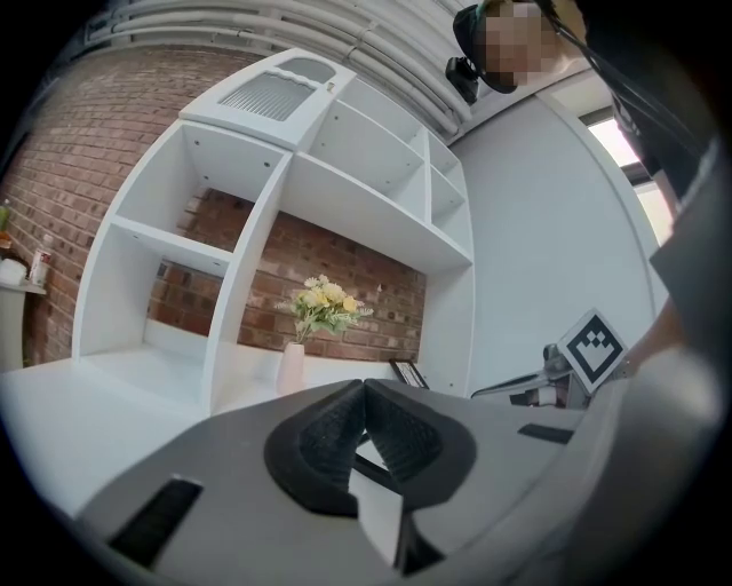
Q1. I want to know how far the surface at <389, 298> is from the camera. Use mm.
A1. 772 mm

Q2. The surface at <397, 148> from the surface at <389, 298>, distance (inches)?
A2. 23.8 in

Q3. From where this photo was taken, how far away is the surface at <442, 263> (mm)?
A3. 666 mm

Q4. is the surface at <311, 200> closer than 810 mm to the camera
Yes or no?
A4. yes

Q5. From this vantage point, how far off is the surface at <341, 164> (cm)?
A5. 60.8 cm

